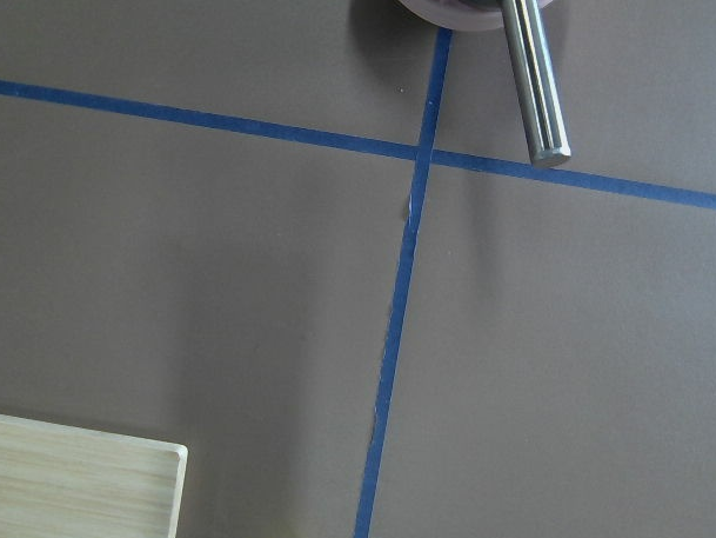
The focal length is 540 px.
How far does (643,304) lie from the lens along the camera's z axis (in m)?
0.376

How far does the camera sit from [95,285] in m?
0.385

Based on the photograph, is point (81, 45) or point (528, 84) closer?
point (528, 84)

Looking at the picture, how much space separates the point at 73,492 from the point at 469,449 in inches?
10.78

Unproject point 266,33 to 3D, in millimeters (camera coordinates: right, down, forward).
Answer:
(-65, -166, 385)

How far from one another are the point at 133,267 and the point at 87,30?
0.172 m

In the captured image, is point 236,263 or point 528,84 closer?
point 528,84

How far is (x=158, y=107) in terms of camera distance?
0.386 metres

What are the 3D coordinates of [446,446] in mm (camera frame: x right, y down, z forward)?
(61, 124, 377)

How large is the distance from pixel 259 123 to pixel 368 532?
0.972 feet

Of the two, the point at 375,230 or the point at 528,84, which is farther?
the point at 375,230

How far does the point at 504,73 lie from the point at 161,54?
242mm

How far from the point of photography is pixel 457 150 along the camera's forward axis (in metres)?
0.381

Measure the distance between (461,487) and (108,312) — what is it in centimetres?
27.5

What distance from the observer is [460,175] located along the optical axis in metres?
0.380

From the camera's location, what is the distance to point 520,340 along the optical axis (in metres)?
0.378

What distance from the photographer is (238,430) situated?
0.381 m

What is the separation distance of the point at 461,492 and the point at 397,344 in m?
0.112

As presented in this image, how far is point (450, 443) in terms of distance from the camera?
0.377m

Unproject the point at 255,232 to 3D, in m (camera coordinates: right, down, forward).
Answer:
(-0.072, -0.026, 0.383)

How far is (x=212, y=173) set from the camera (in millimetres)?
384
